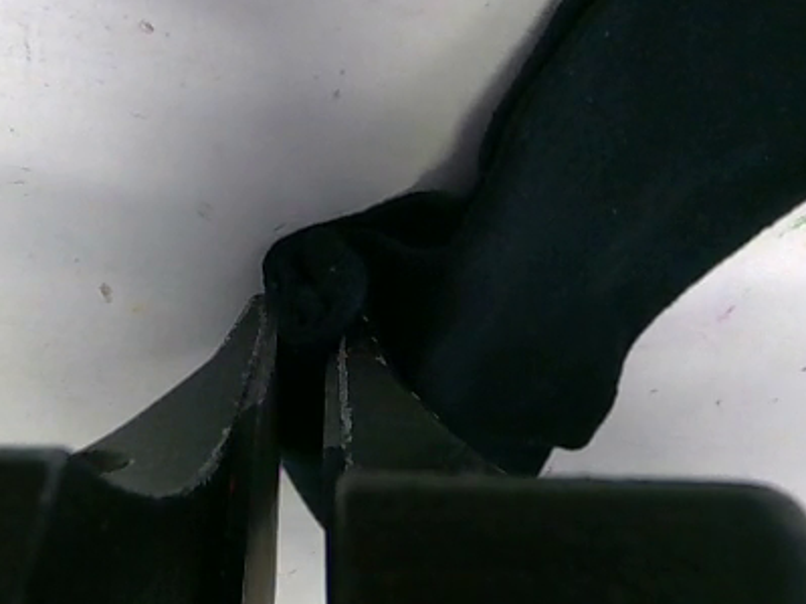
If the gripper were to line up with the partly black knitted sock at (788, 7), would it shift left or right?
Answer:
Right, no doubt.
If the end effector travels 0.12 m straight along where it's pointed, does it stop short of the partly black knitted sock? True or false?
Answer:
false
